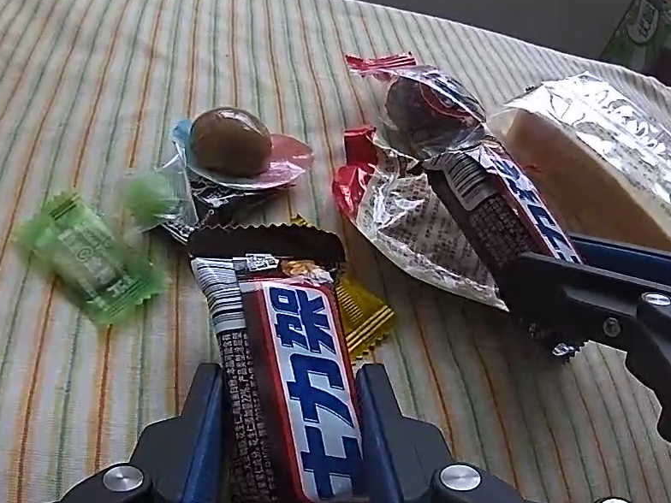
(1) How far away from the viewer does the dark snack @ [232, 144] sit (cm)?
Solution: 16.5 cm
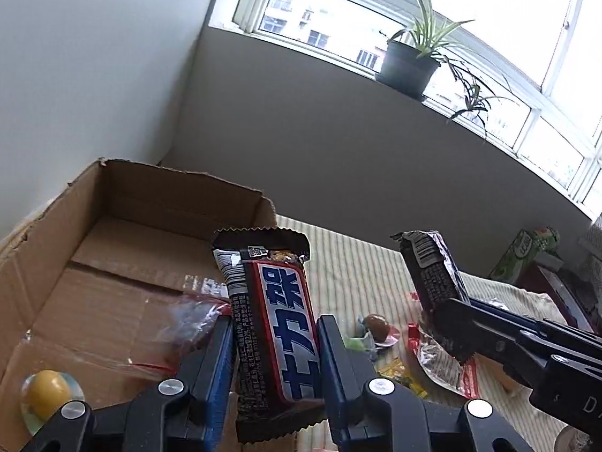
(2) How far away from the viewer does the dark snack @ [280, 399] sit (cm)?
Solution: 9.6 cm
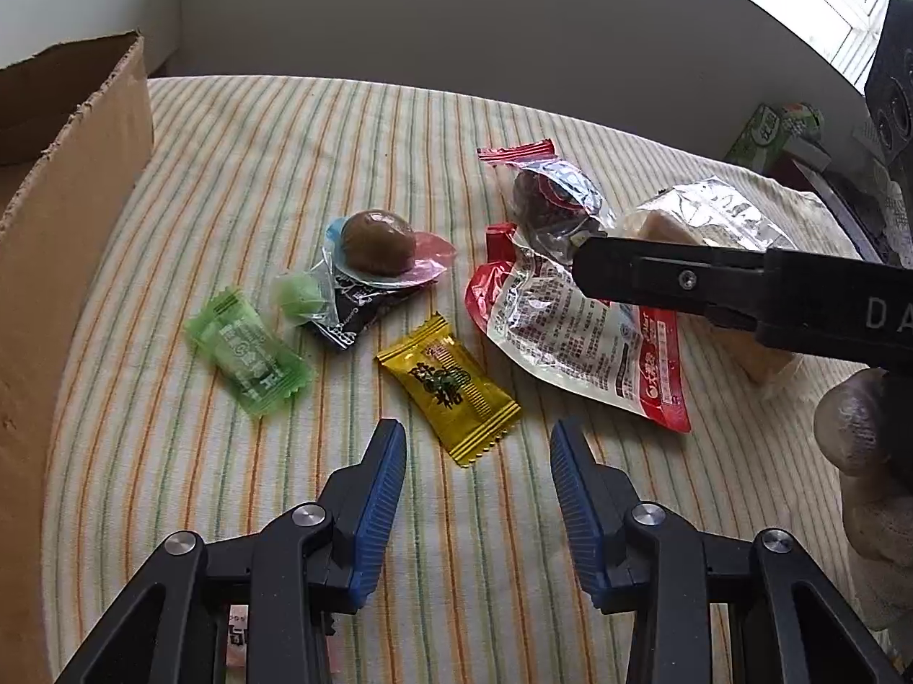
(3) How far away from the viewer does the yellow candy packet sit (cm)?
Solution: 13.5 cm
